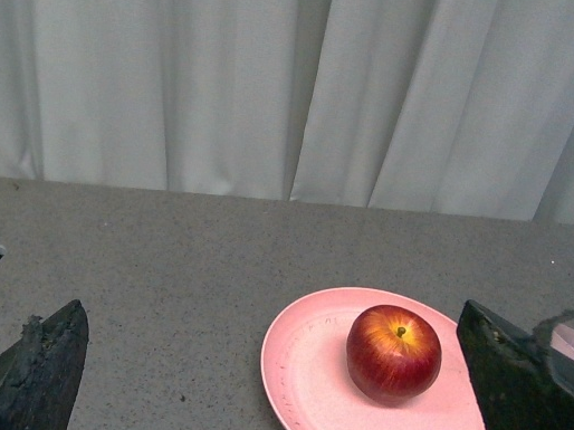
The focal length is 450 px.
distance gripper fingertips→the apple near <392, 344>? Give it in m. about 0.311m
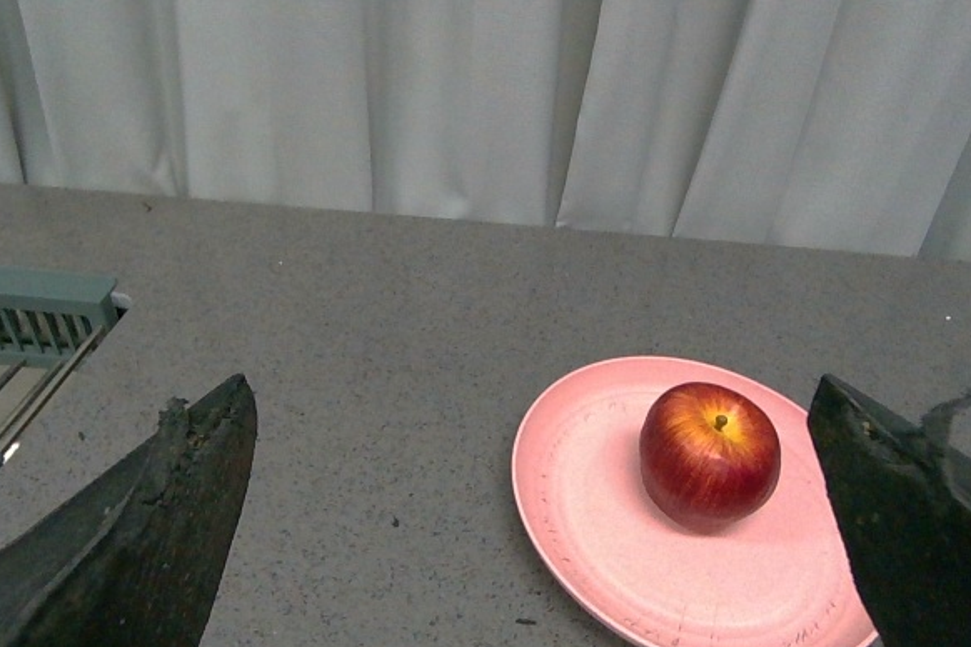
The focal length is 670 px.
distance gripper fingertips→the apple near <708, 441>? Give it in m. about 0.311m
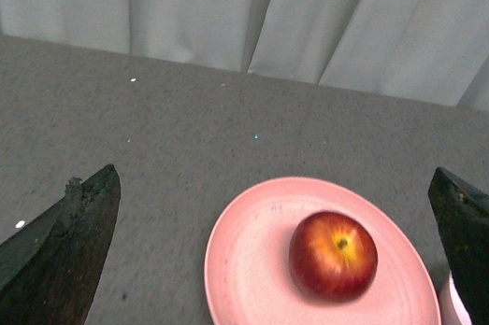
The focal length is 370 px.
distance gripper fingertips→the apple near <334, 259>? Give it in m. about 0.254m
